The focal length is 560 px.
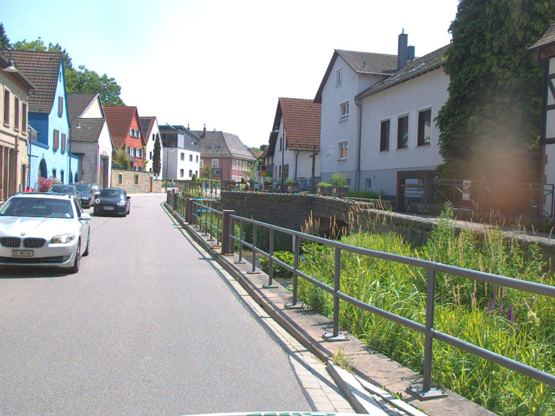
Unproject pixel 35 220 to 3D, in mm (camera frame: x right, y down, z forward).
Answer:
(-4734, 229, 10812)

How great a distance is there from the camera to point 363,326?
253 inches

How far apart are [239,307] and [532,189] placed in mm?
15074

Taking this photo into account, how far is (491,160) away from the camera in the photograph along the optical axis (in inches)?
873

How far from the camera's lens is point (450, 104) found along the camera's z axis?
2393 cm

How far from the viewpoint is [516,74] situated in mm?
21489

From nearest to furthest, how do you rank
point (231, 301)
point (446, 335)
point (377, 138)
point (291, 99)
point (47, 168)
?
point (446, 335), point (231, 301), point (377, 138), point (47, 168), point (291, 99)

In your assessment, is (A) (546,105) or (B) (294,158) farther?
(B) (294,158)

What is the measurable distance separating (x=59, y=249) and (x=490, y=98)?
59.5ft

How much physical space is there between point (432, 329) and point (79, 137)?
59.4 metres

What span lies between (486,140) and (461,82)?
2.84m

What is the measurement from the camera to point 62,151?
4828 centimetres

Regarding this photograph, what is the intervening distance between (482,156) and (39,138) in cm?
3336

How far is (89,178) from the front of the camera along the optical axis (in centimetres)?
5906

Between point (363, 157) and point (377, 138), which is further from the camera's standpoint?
point (363, 157)

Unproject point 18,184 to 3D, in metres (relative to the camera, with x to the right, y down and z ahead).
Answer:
(-14.75, -1.25, 31.51)

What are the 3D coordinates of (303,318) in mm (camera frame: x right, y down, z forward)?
(320, 1309, 6992)

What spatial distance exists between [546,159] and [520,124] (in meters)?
3.22

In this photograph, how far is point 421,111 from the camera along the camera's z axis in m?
29.7

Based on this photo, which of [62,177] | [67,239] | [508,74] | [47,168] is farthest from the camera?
[62,177]

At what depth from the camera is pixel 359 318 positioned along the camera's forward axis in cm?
651

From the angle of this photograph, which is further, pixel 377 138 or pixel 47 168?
pixel 47 168

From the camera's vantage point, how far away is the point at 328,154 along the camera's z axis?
143 feet
